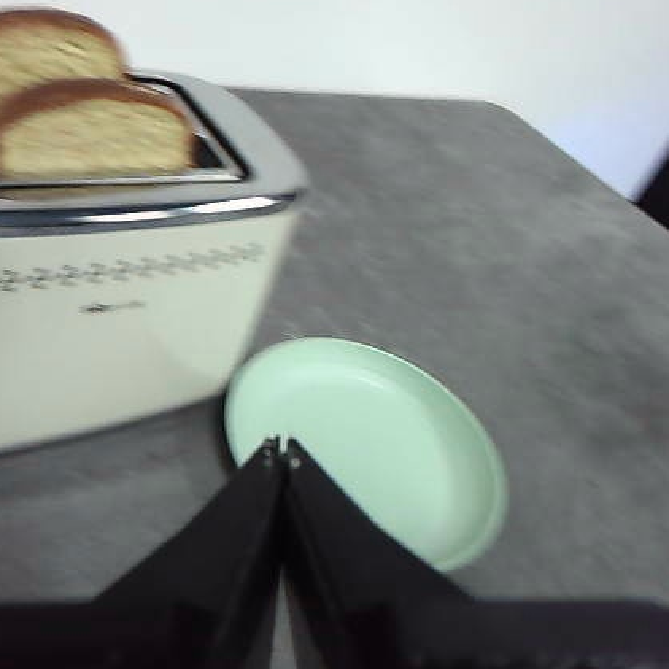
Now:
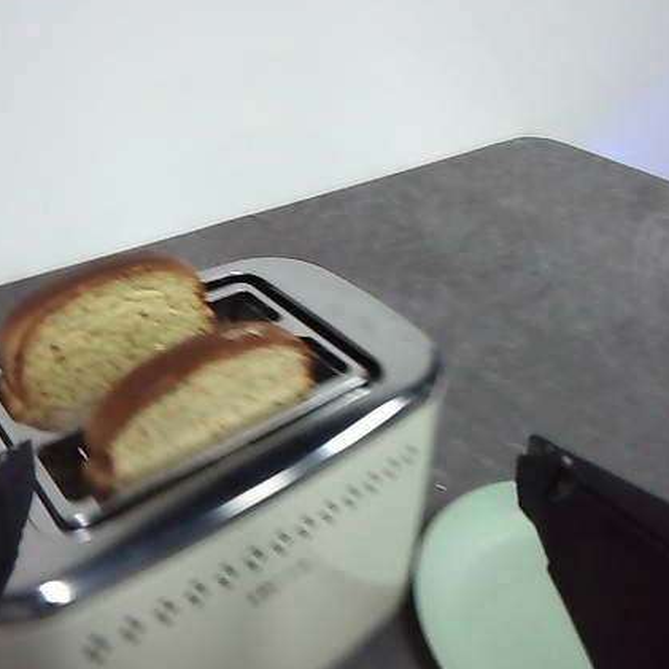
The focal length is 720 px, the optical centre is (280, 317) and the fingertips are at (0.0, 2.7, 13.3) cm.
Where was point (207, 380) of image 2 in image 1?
[95, 113]
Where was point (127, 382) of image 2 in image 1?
[30, 91]
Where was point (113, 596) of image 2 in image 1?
out of view
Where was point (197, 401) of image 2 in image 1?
[84, 129]
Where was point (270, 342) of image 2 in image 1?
[161, 105]
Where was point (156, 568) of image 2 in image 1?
[9, 241]
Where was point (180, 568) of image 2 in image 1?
[30, 251]
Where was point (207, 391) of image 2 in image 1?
[94, 124]
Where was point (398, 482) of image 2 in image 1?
[239, 272]
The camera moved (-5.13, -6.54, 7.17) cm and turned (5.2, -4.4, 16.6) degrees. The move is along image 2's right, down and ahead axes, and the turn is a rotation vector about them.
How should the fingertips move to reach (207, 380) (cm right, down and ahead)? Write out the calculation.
In image 1: (95, 113)
Lens distortion: small
Without the rotation = (95, 113) rotated by (-5.2, 4.4, -16.6) degrees = (116, 235)
Parallax in y = 235 - 380 = -145 px
Pixels from centre = 235 - 317 = -82 px
Depth = (focal length · move down - pixels from centre · move ahead) / parallax = (720 · (-6.54) - (-82) · 7.17) / (-145) = (-4708.8 - (-587.94)) / (-145) = -4120.86 / (-145) = 28.4 cm
Right of the camera = (x - centre x) · depth / focal length = (207 - 280) · 28.4 / 720 = -2.9 cm
Down from the camera = (y - centre y) · depth / focal length = (380 - 317) · 28.4 / 720 = 2.5 cm
From the fingertips = (right, down, depth) - fingertips = (-2.9, 2.5, 28.4) - (0.0, 2.7, 13.3) = (-2.9, -0.2, 15.1) cm
Between the fingers? no
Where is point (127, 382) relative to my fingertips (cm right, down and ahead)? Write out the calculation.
In image 1: (30, 91)
Lens distortion: small
Without the rotation = (30, 91) rotated by (-5.2, 4.4, -16.6) degrees = (52, 234)
Parallax in y = 234 - 382 = -148 px
Pixels from centre = 234 - 317 = -83 px
Depth = (focal length · move down - pixels from centre · move ahead) / parallax = (720 · (-6.54) - (-83) · 7.17) / (-148) = (-4708.8 - (-595.11)) / (-148) = -4113.69 / (-148) = 27.8 cm
Right of the camera = (x - centre x) · depth / focal length = (127 - 280) · 27.8 / 720 = -5.9 cm
Down from the camera = (y - centre y) · depth / focal length = (382 - 317) · 27.8 / 720 = 2.5 cm
From the fingertips = (right, down, depth) - fingertips = (-5.9, 2.5, 27.8) - (0.0, 2.7, 13.3) = (-5.9, -0.2, 14.5) cm
Between the fingers? no
